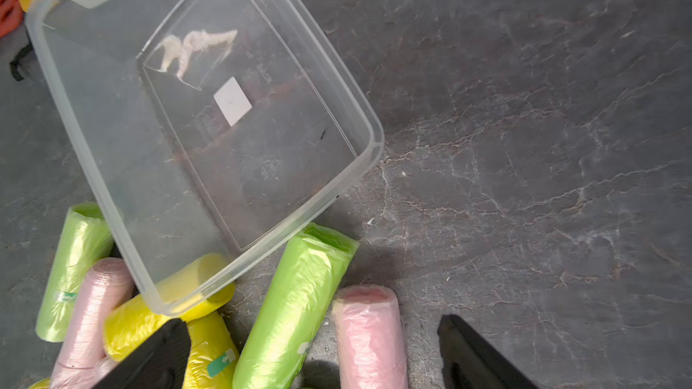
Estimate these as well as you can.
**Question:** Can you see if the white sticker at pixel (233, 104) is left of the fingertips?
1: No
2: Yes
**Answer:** 2

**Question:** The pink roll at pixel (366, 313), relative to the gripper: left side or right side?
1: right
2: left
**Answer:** 1

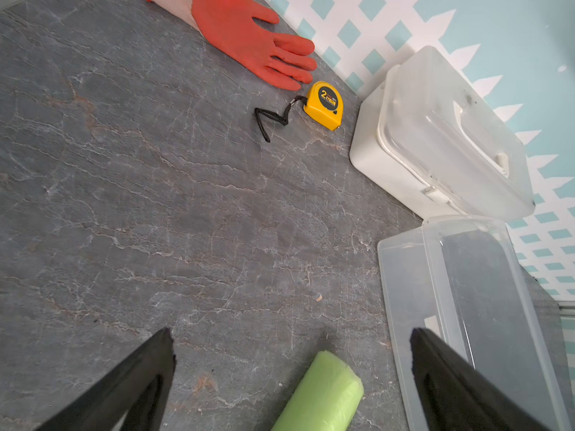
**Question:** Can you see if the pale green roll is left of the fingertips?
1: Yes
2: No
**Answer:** 2

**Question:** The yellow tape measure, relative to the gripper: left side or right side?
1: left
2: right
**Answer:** 2

